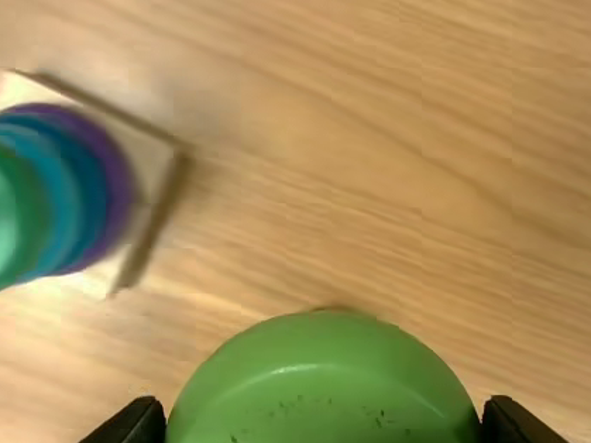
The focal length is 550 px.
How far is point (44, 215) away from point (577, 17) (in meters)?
0.25

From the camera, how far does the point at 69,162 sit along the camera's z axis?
21.6 cm

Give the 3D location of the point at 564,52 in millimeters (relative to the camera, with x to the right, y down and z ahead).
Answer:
(129, -81, 255)

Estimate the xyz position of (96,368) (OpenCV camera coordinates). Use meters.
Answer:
(-0.108, 0.080, 0.301)

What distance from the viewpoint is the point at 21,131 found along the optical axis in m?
0.21

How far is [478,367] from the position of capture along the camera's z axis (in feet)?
0.94

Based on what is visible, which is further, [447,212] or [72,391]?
[72,391]

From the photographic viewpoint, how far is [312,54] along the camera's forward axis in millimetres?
264

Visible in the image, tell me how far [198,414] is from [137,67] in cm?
22.5

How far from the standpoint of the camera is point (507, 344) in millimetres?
282

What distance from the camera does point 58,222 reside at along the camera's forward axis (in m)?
0.21

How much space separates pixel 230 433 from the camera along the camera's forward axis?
81 millimetres

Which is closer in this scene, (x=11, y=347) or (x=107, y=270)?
(x=107, y=270)

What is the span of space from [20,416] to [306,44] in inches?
10.02

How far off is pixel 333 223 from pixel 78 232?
0.392 feet

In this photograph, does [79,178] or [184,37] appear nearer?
[79,178]

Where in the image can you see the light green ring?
(325,397)

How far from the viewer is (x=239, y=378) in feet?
0.27
